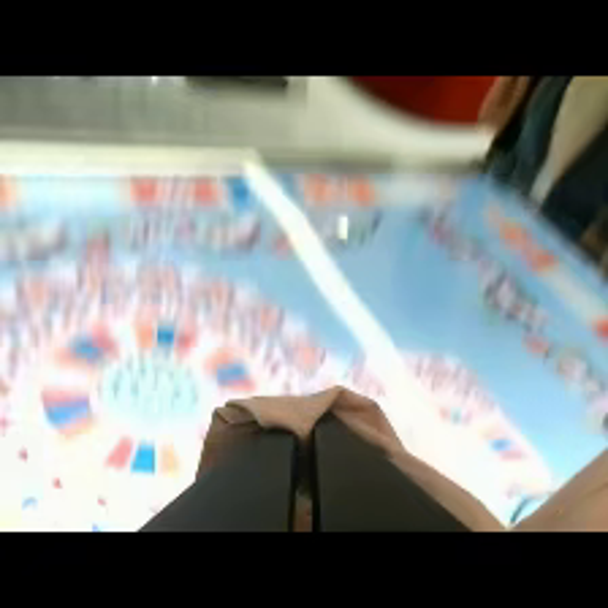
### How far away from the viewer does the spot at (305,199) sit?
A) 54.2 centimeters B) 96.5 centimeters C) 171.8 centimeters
B) 96.5 centimeters

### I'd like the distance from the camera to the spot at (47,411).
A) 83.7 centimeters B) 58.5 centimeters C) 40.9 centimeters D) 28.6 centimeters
B) 58.5 centimeters

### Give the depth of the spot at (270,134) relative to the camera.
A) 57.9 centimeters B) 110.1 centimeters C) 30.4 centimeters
B) 110.1 centimeters

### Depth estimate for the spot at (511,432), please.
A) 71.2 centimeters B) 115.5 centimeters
A) 71.2 centimeters

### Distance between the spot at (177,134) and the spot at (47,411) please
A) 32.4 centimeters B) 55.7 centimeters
B) 55.7 centimeters

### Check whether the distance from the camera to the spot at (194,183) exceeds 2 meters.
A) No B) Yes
A) No

